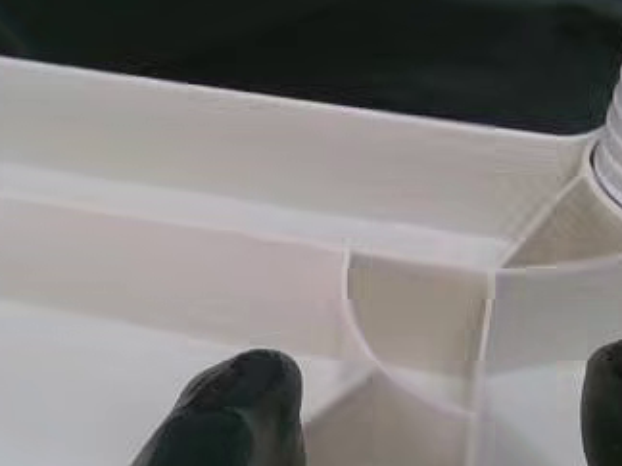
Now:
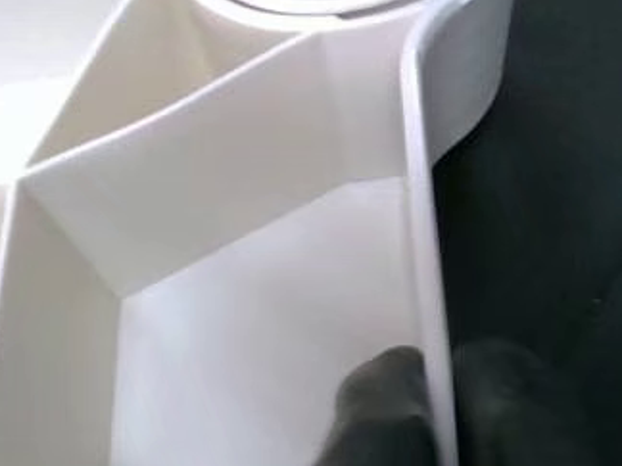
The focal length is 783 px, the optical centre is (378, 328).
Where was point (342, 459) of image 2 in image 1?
on the gripper
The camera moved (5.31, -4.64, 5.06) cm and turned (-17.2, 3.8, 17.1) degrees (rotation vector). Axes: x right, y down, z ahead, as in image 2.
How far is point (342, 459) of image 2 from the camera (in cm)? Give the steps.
Match in image 1: it moves with the camera, so can't triangulate
Depth ≈ 6.9 cm
